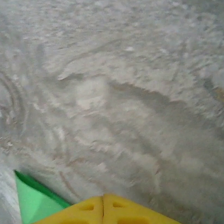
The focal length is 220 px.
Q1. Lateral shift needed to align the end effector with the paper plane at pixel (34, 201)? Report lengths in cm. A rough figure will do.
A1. Should be 5 centimeters left.

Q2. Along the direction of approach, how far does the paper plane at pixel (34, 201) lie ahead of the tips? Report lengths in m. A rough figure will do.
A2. Roughly 0.05 meters ahead of the tips.

